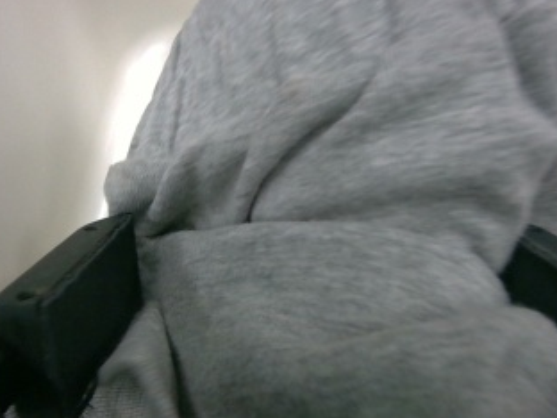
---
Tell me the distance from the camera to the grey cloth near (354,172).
The camera is 7.1 centimetres from the grey cloth near (354,172).
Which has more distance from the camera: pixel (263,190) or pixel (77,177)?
The farther one is pixel (77,177).
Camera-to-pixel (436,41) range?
Maybe 7.1 centimetres.
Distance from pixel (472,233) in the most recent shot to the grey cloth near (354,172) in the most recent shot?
It's about 2.4 centimetres.
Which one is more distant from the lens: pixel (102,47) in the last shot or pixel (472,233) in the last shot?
It's pixel (102,47) in the last shot.
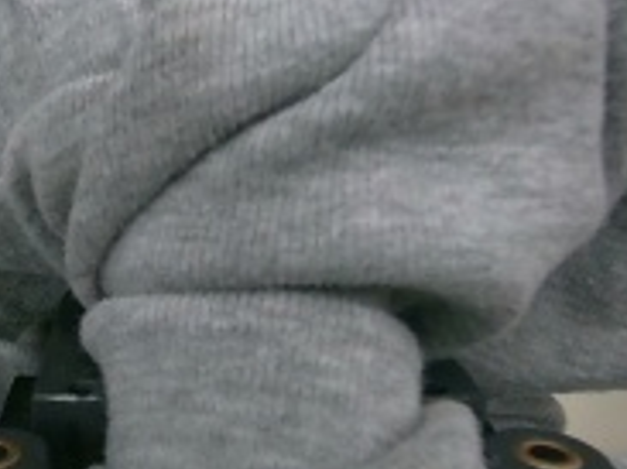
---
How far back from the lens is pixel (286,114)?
Looks like 6.9 centimetres.
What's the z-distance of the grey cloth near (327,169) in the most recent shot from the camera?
It's about 6.9 centimetres away.
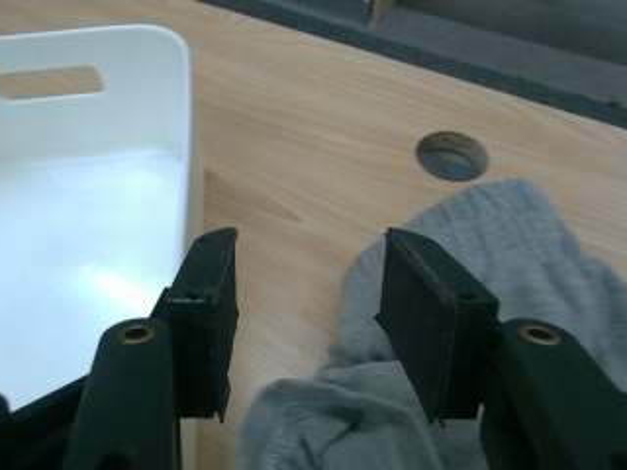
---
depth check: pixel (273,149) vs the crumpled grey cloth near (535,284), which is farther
Pixel (273,149), I'd say.
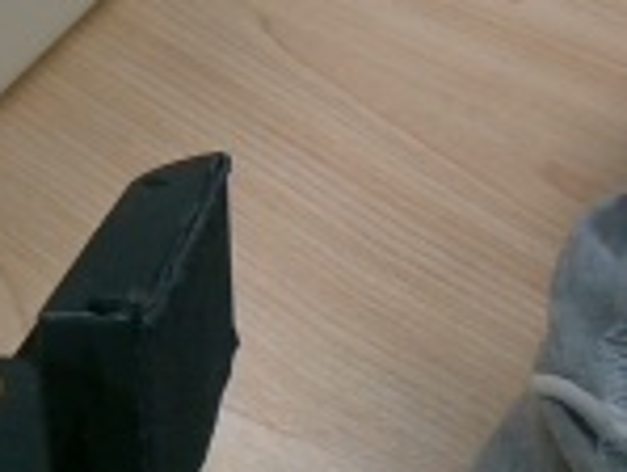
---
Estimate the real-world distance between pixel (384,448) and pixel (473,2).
Best guess: 13.8 centimetres.
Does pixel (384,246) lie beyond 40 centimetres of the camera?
no
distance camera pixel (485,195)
About 22.6 centimetres.
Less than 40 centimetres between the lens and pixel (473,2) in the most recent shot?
yes
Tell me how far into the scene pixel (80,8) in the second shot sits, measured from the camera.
Somewhere near 7.8 centimetres.
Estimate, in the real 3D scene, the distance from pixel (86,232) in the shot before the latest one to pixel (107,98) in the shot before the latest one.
8.8 centimetres or so.
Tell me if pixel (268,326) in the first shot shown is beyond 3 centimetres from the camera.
yes
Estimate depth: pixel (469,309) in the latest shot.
Somewhere near 20.9 centimetres.
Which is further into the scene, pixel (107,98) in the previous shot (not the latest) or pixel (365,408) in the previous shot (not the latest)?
Probably pixel (107,98) in the previous shot (not the latest).
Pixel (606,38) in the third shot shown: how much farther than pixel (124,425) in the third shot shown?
Something like 135.7 centimetres.
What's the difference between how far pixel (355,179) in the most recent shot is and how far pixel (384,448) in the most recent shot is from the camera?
Roughly 3.8 centimetres.
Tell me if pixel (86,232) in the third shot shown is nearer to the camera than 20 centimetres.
no
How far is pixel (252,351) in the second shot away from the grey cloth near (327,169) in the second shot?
Looks like 1.8 centimetres.
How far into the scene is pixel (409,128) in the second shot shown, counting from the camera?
7.0 centimetres.
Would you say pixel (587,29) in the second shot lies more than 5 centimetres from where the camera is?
yes
